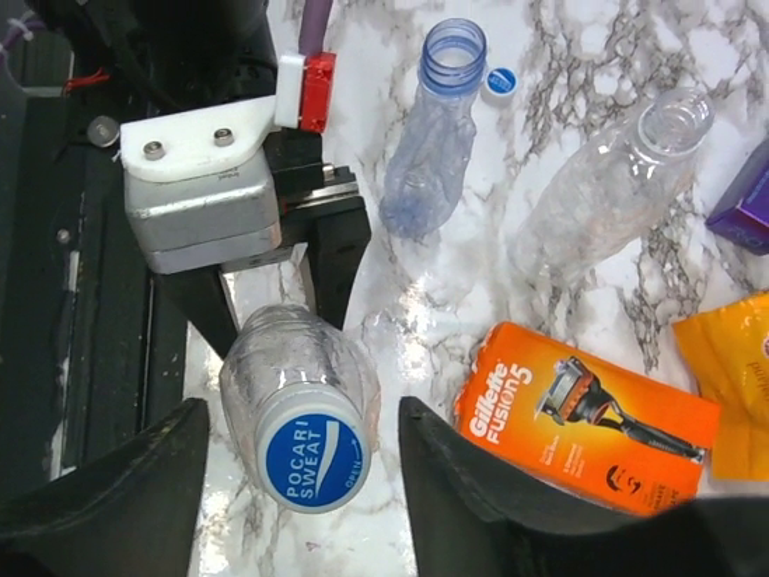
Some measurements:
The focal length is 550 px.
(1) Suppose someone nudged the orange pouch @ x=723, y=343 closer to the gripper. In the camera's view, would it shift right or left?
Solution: left
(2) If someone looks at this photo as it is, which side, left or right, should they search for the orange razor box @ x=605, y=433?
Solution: right
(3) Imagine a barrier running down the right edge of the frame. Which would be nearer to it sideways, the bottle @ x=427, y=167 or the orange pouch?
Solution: the orange pouch
